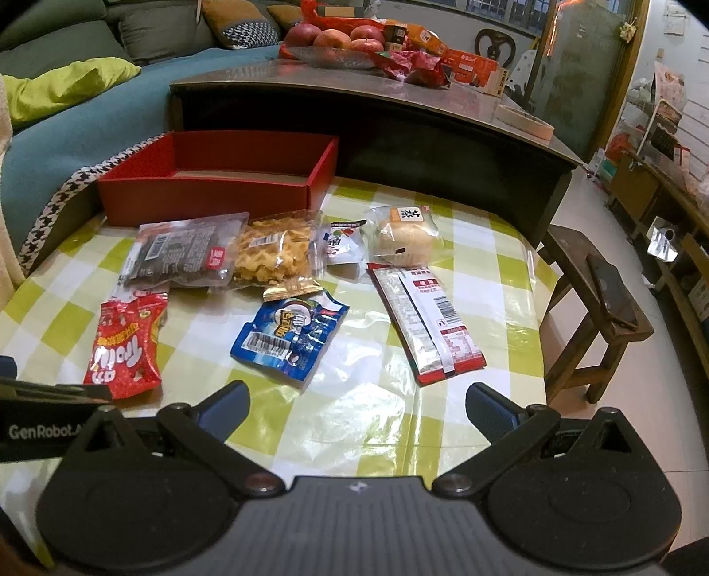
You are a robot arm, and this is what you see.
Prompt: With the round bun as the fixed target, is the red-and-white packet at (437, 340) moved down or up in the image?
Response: Up.

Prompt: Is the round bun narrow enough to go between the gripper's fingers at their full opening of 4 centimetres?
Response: No.

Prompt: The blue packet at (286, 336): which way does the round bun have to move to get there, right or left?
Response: Left.

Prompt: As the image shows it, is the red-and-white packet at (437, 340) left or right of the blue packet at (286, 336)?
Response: Right.

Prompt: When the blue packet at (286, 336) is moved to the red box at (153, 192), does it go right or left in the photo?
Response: Left.

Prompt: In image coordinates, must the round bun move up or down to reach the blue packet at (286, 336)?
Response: Down.

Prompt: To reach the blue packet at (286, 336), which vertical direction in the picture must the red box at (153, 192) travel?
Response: Down.

